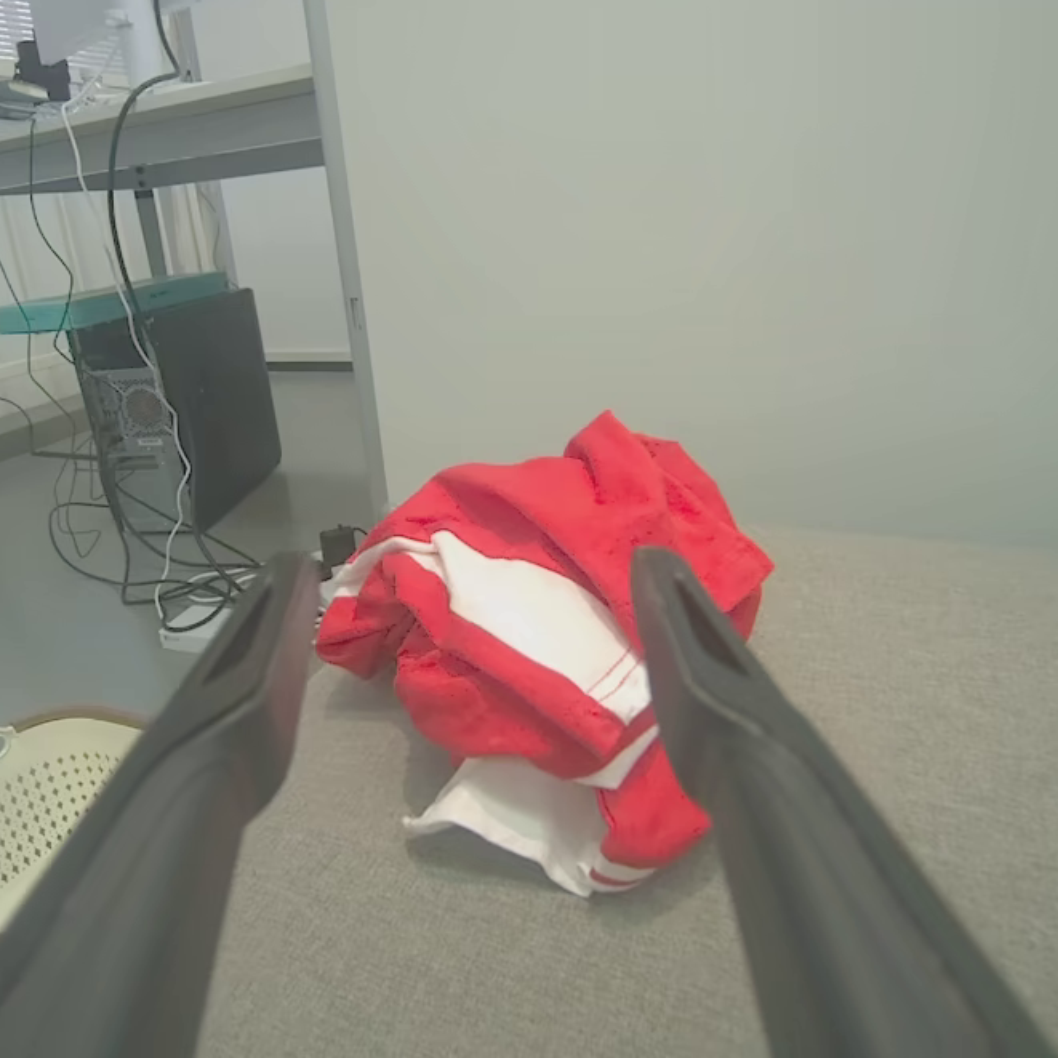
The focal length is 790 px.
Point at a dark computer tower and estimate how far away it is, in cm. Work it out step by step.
Location: (212, 383)
Edges: (159, 306), (201, 525)
Size in pixels = √((201 − 159)² + (525 − 306)²) = 223 px
Real size ≈ 38.6 cm
Distance = focal length × real size ÷ size in pixels = 790 × 38.6 ÷ 223 = 136.7 cm
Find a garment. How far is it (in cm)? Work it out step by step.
Location: (476, 596)
Edges: (472, 464), (671, 858)
Size in pixels = √((671 − 472)² + (858 − 464)²) = 441 px
Real size ≈ 16.7 cm
Distance = focal length × real size ÷ size in pixels = 790 × 16.7 ÷ 441 = 29.9 cm
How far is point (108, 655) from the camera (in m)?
1.06
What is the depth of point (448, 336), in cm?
83.6
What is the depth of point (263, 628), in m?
0.09
